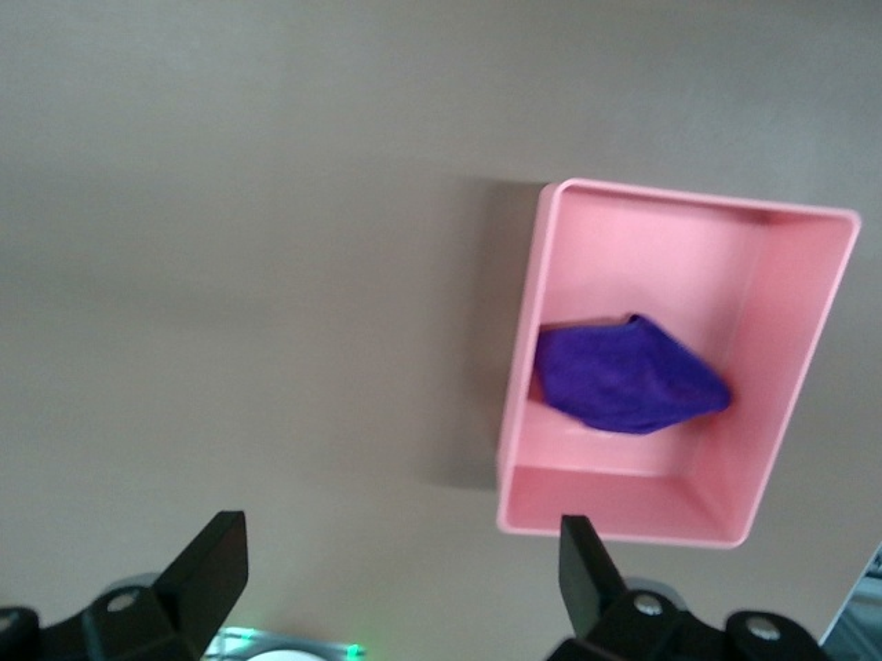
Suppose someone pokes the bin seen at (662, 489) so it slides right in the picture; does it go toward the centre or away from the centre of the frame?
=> Away from the centre
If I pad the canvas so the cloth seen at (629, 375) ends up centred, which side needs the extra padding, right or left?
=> Right
